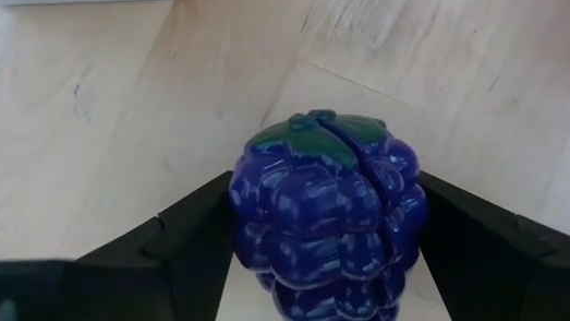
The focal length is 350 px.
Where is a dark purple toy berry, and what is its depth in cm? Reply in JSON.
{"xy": [326, 217], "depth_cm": 7.3}
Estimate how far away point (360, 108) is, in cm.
11.9
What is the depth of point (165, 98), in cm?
12.0
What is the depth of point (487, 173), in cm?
11.6
